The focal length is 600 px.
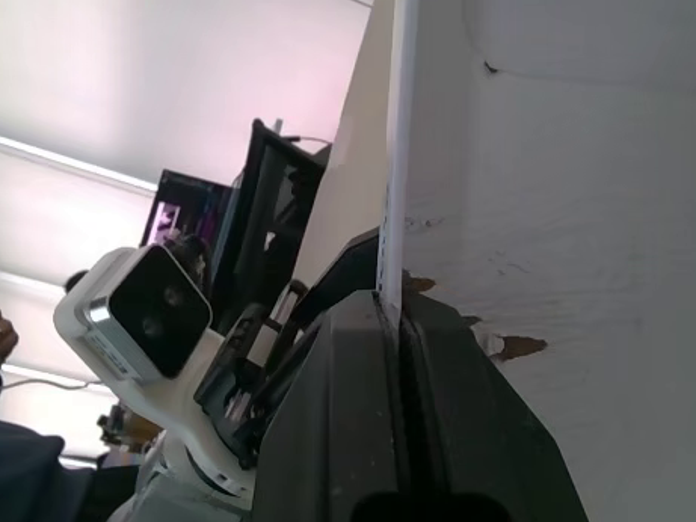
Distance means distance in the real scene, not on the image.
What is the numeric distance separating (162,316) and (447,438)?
178 mm

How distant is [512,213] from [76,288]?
6.81 inches

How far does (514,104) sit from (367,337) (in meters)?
0.07

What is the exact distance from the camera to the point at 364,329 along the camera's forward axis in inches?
3.10

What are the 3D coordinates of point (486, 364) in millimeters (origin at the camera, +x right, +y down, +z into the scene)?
(17, 12, 72)

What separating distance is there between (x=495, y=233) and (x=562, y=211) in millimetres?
16

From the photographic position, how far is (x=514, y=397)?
6.9 cm

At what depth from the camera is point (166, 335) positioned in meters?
0.22

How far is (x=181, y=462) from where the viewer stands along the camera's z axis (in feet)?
0.87

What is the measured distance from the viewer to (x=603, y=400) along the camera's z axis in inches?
4.67

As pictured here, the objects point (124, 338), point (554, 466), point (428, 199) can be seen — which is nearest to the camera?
point (554, 466)

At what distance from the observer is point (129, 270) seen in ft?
0.71

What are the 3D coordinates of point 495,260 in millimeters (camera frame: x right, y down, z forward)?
(29, 0, 119)

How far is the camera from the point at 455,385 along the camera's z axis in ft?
0.23

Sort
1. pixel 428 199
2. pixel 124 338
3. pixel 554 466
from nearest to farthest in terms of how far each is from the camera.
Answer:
1. pixel 554 466
2. pixel 428 199
3. pixel 124 338

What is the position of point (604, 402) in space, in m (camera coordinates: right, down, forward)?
(0.051, 0.028, 0.119)

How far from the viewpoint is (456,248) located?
11.6cm

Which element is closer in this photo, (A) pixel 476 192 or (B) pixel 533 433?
(B) pixel 533 433

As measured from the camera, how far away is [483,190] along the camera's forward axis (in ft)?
0.40

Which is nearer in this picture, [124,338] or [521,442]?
[521,442]

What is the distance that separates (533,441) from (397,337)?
2.4 centimetres

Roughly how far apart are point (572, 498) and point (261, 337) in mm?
180

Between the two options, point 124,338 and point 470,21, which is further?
point 124,338
